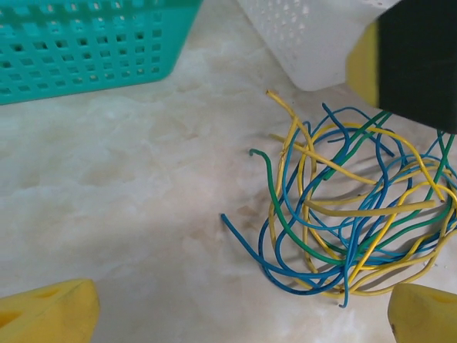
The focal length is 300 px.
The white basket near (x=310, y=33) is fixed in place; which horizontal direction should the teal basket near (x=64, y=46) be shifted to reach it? right
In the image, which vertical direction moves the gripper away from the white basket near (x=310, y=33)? down
